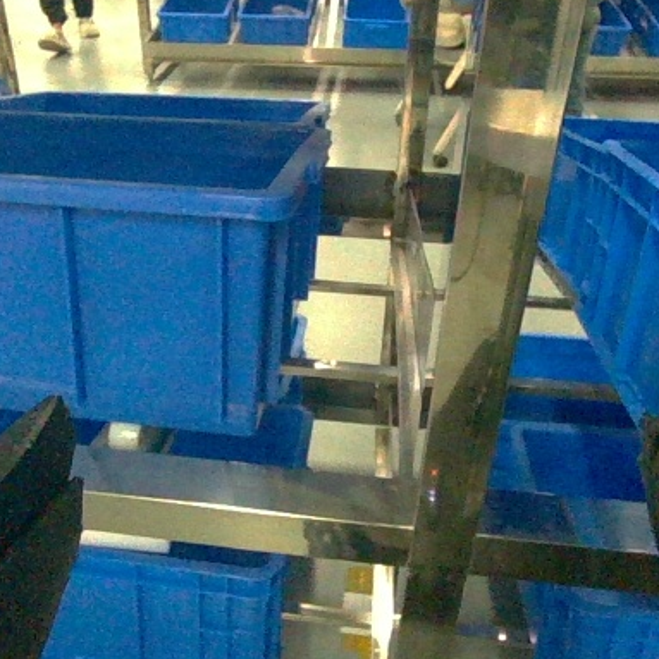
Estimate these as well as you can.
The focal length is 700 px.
remaining stroke from fingertips to the crate near (30,252) - 0.312 m
the crate near (30,252) offset from gripper (L/R) - left by 0.179 m
